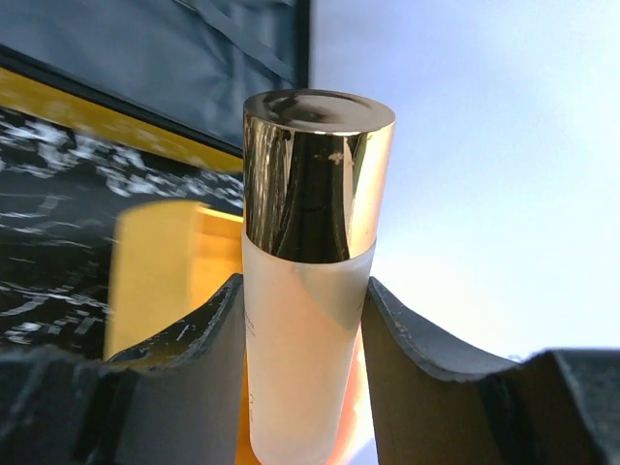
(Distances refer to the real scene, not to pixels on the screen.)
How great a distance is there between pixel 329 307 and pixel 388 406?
3.4 cm

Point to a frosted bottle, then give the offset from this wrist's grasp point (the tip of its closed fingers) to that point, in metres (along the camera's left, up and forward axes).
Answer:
(305, 281), offset (0.001, 0.006, -0.037)

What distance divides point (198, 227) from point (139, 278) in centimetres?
5.9

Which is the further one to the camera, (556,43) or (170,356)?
(556,43)

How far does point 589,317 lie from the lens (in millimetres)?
345

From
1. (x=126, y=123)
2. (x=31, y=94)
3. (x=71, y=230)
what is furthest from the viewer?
(x=71, y=230)

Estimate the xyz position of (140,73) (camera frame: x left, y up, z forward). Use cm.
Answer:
(17.6, 16.6, 38.3)

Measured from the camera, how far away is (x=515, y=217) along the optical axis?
380 mm

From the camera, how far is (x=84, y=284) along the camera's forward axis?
350 mm

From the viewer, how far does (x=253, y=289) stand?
12.3cm

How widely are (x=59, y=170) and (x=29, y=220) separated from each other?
5.1 centimetres

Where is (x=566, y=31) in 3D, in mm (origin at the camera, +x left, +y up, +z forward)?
(-244, 198, 362)

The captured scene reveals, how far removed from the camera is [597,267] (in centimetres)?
34.3

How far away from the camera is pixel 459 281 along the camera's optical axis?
1.330 ft

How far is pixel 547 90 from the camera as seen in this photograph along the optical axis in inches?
14.51

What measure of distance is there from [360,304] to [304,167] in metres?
0.059

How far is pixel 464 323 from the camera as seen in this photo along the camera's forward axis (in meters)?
0.401

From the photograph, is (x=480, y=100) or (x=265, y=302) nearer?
(x=265, y=302)
